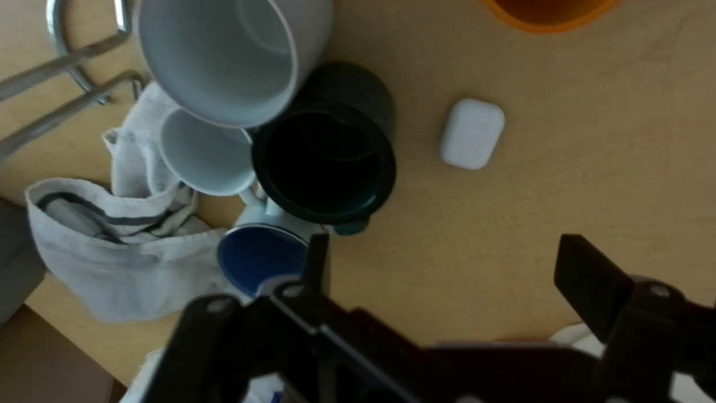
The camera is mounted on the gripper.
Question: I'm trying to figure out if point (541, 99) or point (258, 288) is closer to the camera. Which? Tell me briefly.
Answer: Point (541, 99).

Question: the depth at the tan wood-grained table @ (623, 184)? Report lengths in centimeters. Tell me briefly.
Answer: 36.7 cm from the camera.

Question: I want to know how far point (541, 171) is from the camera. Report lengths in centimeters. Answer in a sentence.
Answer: Point (541, 171) sits about 37.1 cm away.

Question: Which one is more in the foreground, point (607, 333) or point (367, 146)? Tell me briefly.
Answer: Point (607, 333), I think.

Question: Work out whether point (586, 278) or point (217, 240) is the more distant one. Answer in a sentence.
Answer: The more distant is point (217, 240).

